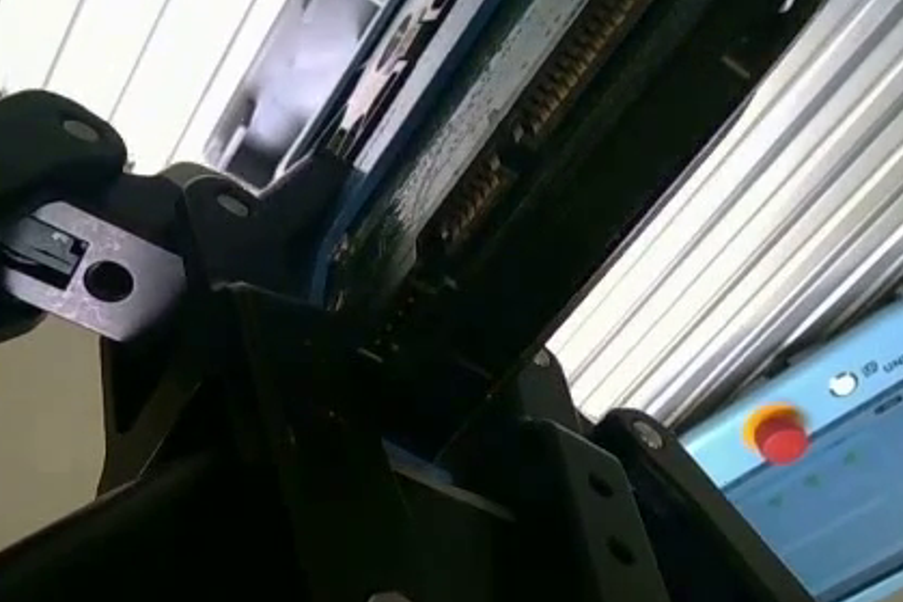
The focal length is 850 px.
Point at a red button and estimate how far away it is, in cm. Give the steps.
Position in the image: (781, 436)
Endpoints: (759, 450), (805, 427)
Size in the image = sqrt((805 - 759)^2 + (450 - 427)^2) = 51 px
Actual size ≈ 3.1 cm
Depth = focal length * actual size / size in the image = 850 * 3.1 / 51 = 51.7 cm
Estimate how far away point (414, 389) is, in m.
0.103
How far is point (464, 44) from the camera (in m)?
0.117
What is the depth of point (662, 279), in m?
0.531
